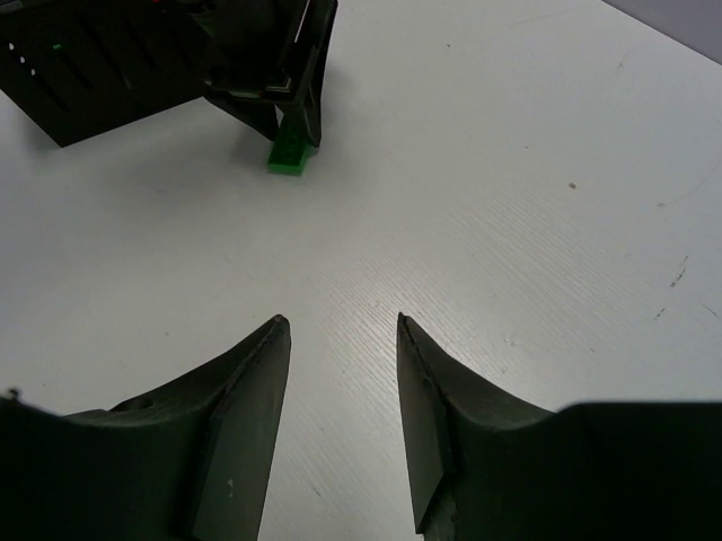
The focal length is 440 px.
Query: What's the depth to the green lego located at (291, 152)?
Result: About 41.6 cm
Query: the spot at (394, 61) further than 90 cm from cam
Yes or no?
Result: No
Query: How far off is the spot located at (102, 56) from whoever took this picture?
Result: About 39.1 cm
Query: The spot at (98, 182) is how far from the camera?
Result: About 42.9 cm
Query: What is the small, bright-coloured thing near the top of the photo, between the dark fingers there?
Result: A green block
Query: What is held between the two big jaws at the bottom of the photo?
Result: Nothing
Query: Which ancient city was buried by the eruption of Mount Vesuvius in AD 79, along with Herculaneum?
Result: Pompeii
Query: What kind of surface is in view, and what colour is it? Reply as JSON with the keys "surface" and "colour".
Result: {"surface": "flat, scuffed surface", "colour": "white or pale grey"}
